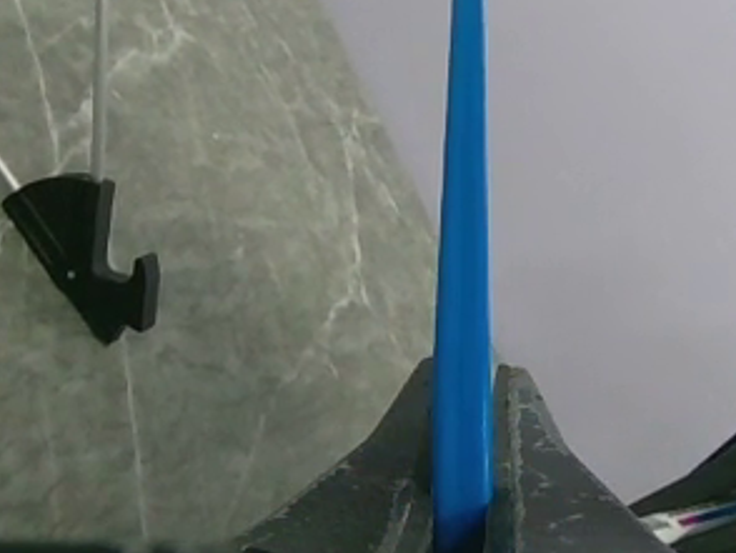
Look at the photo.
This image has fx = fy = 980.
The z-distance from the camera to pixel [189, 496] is 0.419 m.
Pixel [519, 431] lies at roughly 0.112 m from the camera.
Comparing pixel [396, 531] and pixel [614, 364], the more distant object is pixel [614, 364].
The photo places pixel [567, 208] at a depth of 0.806 m.
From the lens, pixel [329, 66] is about 0.802 m away.
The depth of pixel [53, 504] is 0.361 m.
